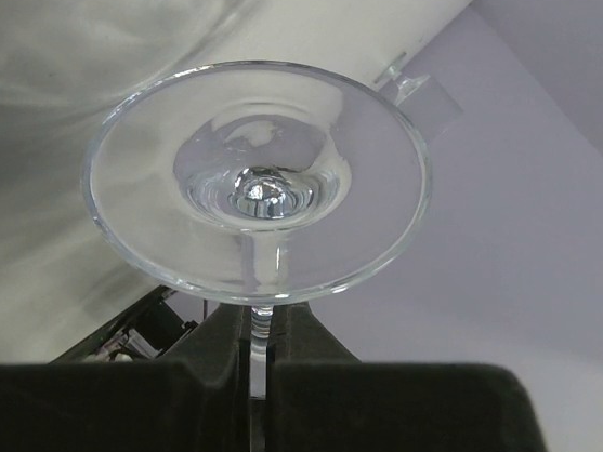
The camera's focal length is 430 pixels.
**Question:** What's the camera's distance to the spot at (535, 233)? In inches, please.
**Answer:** 35.2 inches

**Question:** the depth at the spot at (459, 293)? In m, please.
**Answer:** 0.924 metres

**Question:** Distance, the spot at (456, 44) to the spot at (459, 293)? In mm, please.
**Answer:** 519 millimetres

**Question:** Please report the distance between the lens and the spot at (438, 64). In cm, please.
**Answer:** 86.8 centimetres

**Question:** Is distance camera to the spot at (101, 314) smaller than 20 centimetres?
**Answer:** No

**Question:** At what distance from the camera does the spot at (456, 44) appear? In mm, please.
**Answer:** 861 millimetres

